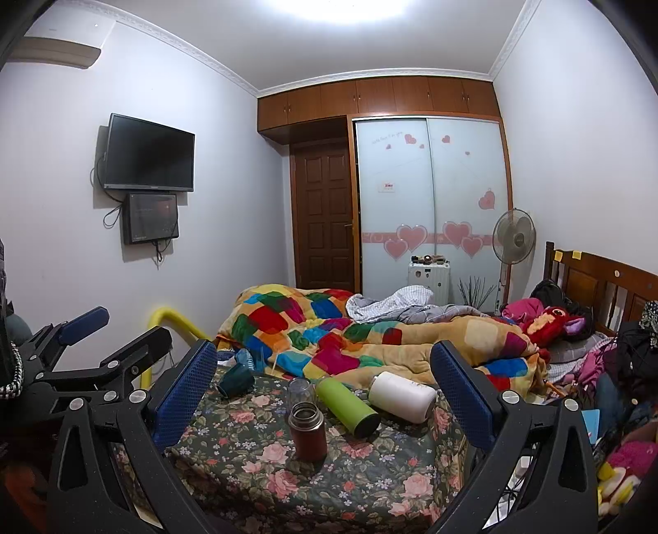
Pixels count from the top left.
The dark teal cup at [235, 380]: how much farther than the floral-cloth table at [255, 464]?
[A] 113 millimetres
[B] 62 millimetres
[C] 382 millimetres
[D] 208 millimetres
[D] 208 millimetres
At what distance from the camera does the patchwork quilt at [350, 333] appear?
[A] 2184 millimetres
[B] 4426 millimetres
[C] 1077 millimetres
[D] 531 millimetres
[C] 1077 millimetres
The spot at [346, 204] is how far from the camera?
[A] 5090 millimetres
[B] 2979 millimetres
[B] 2979 millimetres
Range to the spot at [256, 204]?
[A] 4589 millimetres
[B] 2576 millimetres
[B] 2576 millimetres
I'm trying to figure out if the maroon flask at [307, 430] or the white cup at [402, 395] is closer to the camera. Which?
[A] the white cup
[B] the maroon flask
[B] the maroon flask
